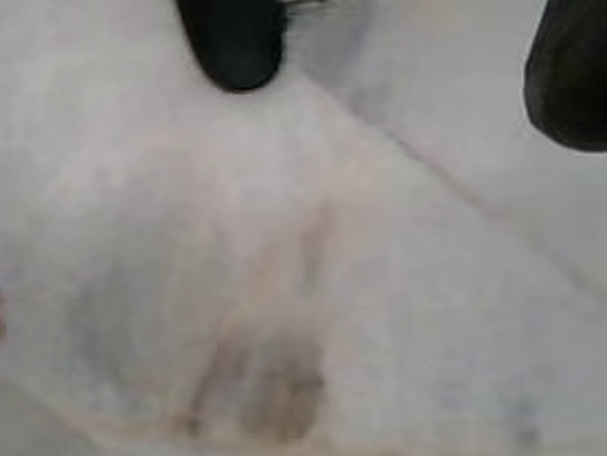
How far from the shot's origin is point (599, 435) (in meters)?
0.701

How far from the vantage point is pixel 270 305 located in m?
0.659

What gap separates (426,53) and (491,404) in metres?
0.270

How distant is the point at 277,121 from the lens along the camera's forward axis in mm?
643

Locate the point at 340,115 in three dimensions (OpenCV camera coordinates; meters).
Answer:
(0.026, -0.083, 0.647)

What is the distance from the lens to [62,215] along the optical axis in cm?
63.3

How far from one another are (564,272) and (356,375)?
175 mm

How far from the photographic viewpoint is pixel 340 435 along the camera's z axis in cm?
67.7

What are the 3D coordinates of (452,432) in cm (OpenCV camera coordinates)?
(11.2, 15.6, 68.7)

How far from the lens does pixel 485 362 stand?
2.242ft

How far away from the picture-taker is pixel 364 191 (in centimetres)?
65.7

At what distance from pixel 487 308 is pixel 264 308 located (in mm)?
169

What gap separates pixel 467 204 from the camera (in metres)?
0.667

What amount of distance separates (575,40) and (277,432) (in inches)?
23.85

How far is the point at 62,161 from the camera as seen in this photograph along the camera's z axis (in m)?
0.628

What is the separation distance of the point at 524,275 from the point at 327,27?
0.237m

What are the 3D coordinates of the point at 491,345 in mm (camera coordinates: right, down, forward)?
(141, 88, 682)

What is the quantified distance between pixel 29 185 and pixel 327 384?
26.8cm
